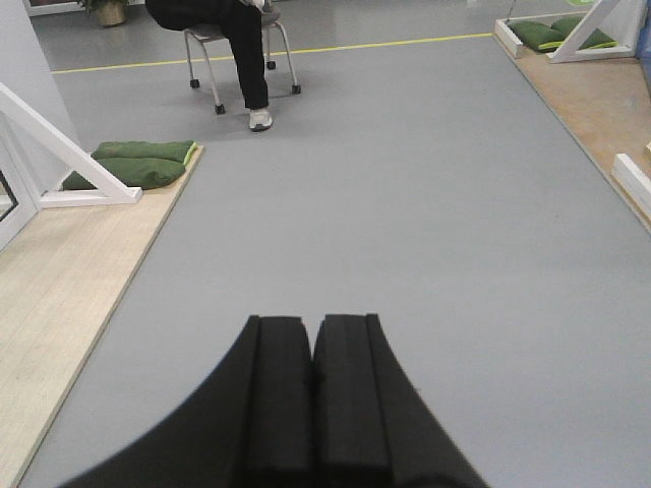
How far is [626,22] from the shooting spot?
103.04 inches

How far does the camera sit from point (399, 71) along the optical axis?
285.7 centimetres

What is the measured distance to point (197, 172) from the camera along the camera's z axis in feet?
6.952

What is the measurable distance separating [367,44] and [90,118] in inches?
70.61

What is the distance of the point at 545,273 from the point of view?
1382 millimetres

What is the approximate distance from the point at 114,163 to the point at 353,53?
1805mm

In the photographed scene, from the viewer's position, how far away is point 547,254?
4.747 ft

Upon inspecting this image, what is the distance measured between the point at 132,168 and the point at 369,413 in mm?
2059

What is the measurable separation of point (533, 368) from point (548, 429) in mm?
154

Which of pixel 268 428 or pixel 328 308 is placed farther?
pixel 328 308

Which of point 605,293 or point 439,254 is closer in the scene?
point 605,293

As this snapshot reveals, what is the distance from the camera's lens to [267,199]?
1.871 m

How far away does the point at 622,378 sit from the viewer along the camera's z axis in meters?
1.084

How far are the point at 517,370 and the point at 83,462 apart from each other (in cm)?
95.3

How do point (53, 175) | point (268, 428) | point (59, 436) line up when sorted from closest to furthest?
point (268, 428)
point (59, 436)
point (53, 175)

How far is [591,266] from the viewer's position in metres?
1.387

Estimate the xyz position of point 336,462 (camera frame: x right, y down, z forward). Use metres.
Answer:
(0.003, 0.042, 0.087)

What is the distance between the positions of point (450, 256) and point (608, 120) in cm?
109.7

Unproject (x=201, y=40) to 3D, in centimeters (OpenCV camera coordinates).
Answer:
(-56.4, -88.7, 250.5)

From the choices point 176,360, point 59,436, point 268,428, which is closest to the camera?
point 268,428

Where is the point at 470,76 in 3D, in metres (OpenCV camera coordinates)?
(0.812, -0.753, 2.675)

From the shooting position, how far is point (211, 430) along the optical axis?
0.091 meters
